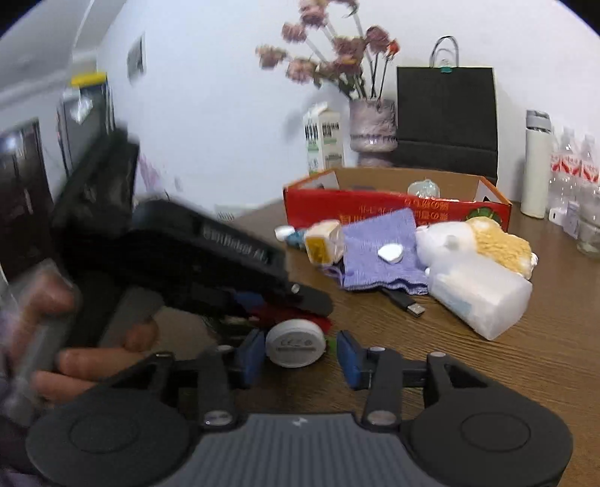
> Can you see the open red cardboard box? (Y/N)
Y.
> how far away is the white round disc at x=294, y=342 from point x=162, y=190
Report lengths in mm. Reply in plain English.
Point x=162, y=190 and the white round disc at x=294, y=342 sit about 1911 millimetres from each other.
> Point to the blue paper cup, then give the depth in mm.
I can't answer that: there isn't a blue paper cup in the photo.
